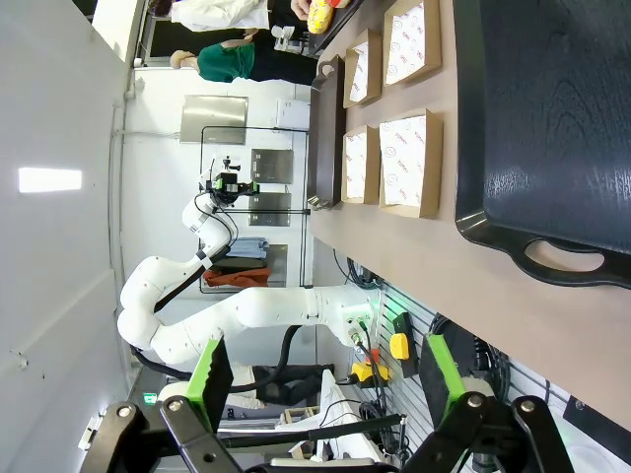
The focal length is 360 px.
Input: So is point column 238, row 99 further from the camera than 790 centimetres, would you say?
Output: no
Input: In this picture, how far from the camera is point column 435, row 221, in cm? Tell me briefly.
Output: About 46 centimetres from the camera.
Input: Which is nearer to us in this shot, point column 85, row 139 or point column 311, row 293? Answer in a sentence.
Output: That would be point column 311, row 293.
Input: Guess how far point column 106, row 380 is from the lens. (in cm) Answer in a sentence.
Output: I'd estimate 330 centimetres.
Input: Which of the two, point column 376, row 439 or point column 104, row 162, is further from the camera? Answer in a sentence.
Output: The more distant is point column 104, row 162.
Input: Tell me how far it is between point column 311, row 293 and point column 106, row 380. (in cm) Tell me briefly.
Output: Estimated: 357 centimetres.
